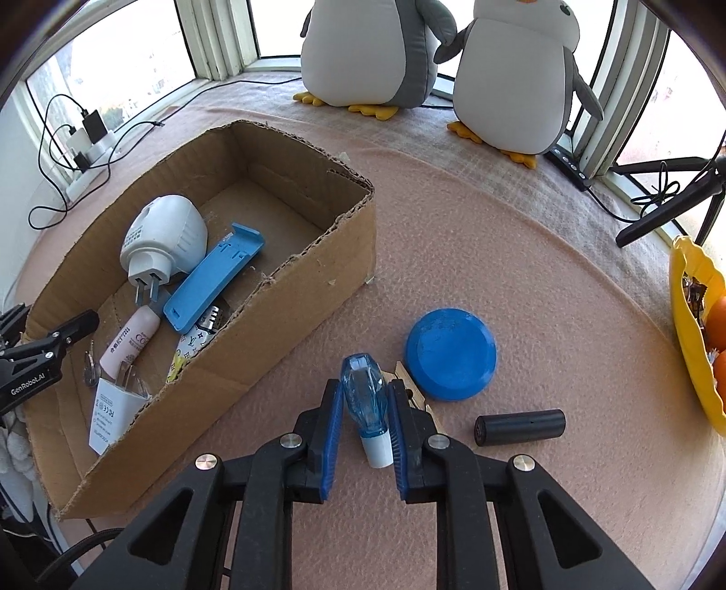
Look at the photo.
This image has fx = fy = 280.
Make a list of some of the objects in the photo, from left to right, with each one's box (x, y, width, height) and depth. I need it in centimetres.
cardboard box: [25, 121, 350, 397], 17.4 cm
white charger: [120, 195, 87, 110], 13.1 cm
blue plastic clip: [164, 223, 101, 111], 14.5 cm
blue round lid: [405, 309, 92, 92], 13.6 cm
black cylinder: [475, 409, 91, 38], 11.7 cm

